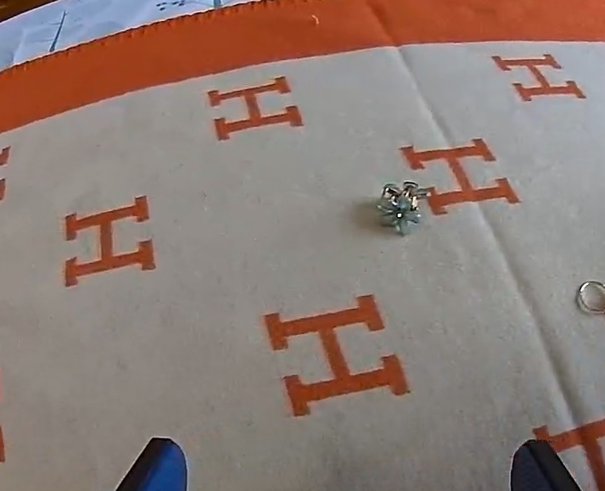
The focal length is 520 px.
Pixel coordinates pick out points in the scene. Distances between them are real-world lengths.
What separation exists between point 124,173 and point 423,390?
183 millimetres

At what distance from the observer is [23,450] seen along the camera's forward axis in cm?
18.6

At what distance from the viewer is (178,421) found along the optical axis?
0.19m

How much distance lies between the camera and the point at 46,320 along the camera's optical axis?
0.716 feet

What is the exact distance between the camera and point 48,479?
0.587 feet

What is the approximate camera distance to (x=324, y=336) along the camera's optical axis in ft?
0.68

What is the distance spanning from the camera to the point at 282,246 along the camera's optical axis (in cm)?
23.0

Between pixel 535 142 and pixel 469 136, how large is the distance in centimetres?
3.8

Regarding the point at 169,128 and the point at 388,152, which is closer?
the point at 388,152

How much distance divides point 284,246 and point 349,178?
4.8cm

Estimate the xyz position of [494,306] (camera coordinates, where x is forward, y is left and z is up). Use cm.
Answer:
(20.8, -8.0, -2.5)

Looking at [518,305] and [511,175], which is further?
[511,175]

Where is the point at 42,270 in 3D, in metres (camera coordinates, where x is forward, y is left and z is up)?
(0.233, 0.128, -0.009)

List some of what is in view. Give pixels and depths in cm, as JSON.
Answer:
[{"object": "blue flower brooch", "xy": [397, 209], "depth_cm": 22.6}]

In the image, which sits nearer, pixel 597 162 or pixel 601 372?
pixel 601 372

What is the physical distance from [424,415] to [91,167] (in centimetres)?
21.1

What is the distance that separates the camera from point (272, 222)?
23.8 cm

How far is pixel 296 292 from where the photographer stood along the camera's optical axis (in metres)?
0.22
